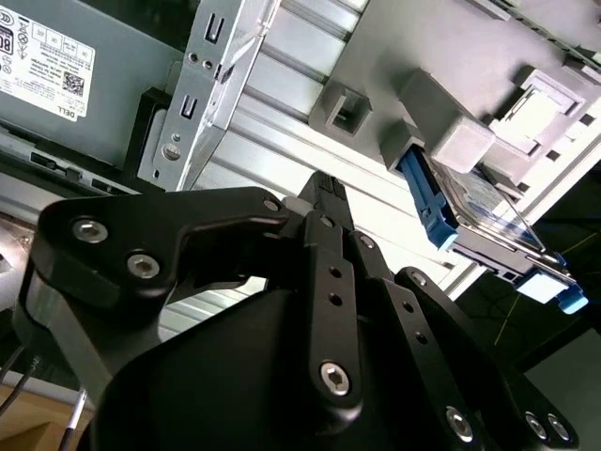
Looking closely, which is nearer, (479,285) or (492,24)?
(492,24)

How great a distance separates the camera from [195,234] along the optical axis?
0.297 feet

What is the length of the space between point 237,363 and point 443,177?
25.5cm

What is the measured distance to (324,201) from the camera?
0.448 ft

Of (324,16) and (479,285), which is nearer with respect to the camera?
(324,16)

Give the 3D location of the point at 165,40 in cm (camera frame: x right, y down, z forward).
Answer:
(-6.5, -8.9, 17.9)

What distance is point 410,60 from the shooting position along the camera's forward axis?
0.32 metres

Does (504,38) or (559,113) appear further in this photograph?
(559,113)

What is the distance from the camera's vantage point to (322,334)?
7.3 cm

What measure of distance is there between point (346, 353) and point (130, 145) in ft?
0.55

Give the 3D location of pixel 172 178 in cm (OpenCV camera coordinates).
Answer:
(-6.8, -2.5, 19.9)

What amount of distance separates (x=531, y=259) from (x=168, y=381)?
0.820 feet

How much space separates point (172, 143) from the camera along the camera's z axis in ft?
0.62

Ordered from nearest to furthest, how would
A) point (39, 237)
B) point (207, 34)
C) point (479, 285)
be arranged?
point (39, 237)
point (207, 34)
point (479, 285)

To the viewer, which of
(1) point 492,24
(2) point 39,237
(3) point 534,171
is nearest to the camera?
(2) point 39,237

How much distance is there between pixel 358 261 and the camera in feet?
0.38

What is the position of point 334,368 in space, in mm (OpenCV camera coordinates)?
(6, 26, 67)

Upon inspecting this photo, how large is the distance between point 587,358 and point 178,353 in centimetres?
200.5

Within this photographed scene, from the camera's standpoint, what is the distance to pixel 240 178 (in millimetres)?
391

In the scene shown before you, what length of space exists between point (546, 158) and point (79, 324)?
41.8 cm

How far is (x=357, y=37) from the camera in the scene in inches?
12.11

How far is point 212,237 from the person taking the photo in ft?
0.32

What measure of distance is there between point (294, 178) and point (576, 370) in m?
1.82
